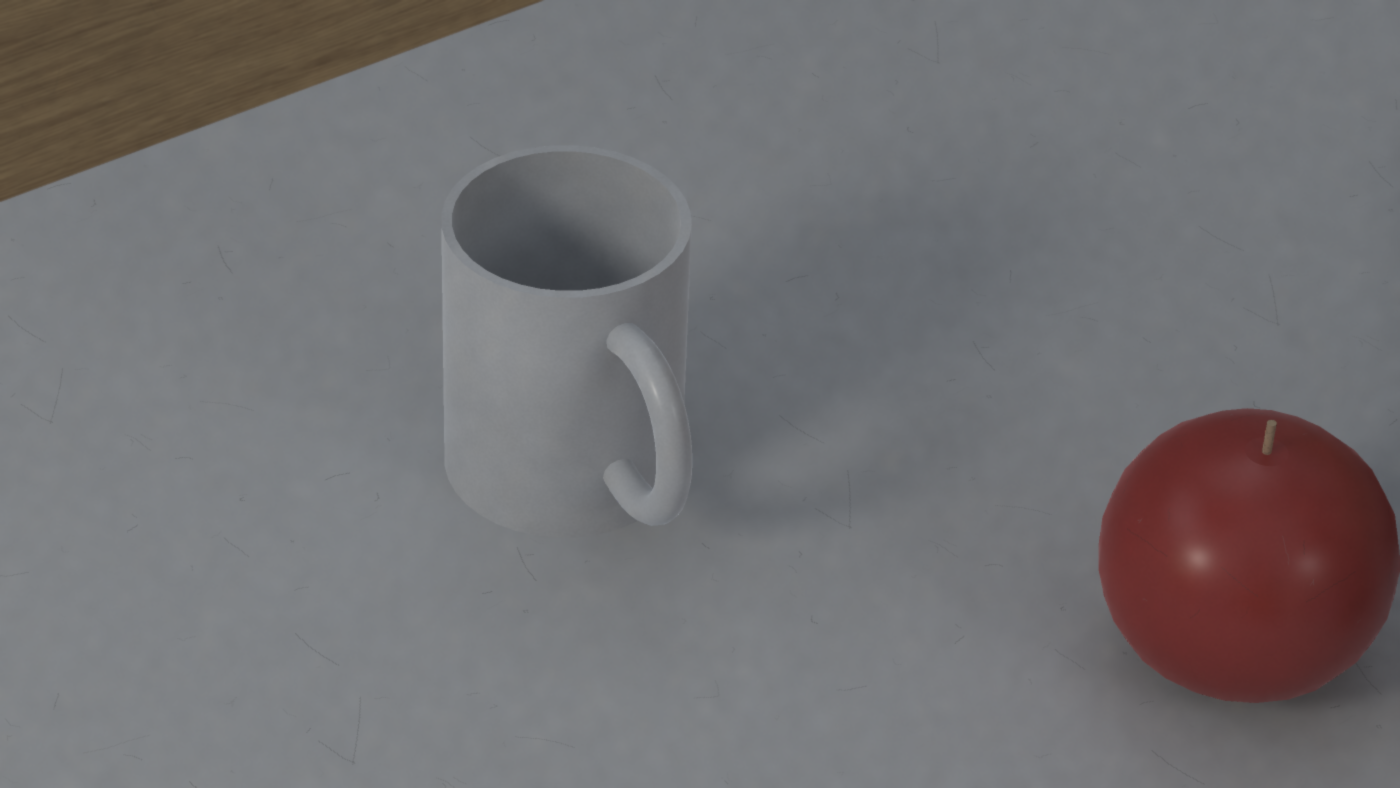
The camera is separated from point (695,170) by 119.9 centimeters.
Point (735,630) has a depth from the camera of 103.4 centimeters.
Looking through the camera, point (116,358) is about 111.5 centimeters away.
Measured from the camera, point (700,181) is 119.4 centimeters away.
